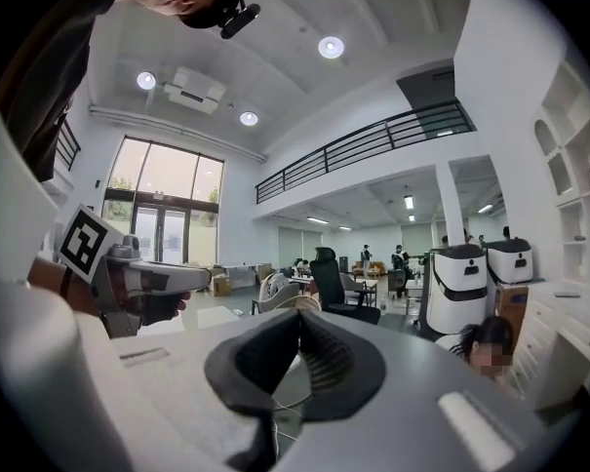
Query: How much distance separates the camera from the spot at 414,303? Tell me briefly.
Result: I'd estimate 8.3 ft.
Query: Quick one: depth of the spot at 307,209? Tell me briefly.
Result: It's roughly 16.3 ft from the lens.
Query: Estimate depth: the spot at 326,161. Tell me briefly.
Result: 10.8 ft or so.
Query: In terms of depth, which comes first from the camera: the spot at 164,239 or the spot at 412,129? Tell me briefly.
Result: The spot at 412,129, it seems.
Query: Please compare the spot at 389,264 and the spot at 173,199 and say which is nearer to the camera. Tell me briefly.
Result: The spot at 173,199 sits closer.
